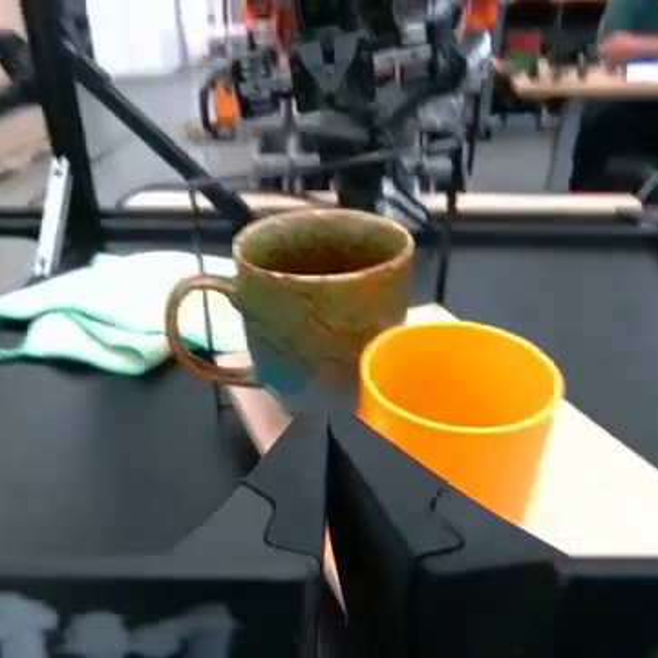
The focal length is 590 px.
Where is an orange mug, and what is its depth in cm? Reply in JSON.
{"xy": [463, 412], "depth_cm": 30.6}
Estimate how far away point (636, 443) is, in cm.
41.2
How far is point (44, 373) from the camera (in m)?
0.52
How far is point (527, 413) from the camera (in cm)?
27.3
